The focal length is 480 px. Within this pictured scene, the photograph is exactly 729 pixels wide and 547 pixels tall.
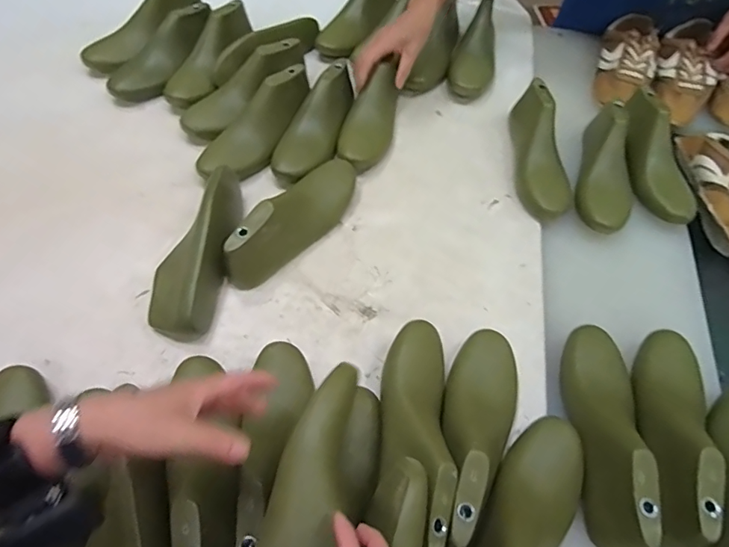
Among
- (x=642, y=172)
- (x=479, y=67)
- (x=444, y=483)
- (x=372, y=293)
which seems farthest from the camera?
(x=479, y=67)

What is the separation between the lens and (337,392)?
431mm

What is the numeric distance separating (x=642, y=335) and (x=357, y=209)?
1.386ft

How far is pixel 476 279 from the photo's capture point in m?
0.675

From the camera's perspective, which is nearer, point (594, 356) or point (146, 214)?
point (594, 356)

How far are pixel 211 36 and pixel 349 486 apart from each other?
30.27 inches

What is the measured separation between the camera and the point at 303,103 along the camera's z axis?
769 mm

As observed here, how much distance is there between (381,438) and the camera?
0.512 m

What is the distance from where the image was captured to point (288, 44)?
2.648 feet

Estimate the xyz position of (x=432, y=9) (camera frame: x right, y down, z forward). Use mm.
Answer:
(109, -423, 769)

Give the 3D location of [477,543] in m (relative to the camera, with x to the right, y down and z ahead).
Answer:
(0.114, 0.273, 0.487)

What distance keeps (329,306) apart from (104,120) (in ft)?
1.709

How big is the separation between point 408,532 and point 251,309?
339mm

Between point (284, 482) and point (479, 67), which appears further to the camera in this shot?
point (479, 67)

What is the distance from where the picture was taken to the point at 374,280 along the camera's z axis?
0.666 m

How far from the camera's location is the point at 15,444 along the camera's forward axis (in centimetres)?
29.6

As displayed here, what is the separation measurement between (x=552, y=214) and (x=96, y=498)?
66.9 centimetres

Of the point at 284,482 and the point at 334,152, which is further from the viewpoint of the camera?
the point at 334,152

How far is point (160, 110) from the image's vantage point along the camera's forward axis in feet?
2.651

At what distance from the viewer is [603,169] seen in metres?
0.737

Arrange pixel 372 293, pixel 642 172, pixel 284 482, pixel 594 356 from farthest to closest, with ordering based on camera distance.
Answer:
pixel 642 172 > pixel 372 293 > pixel 594 356 > pixel 284 482

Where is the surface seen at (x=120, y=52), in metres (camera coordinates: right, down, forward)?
(-0.442, -0.400, 0.849)

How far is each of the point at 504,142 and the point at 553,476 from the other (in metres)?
0.546
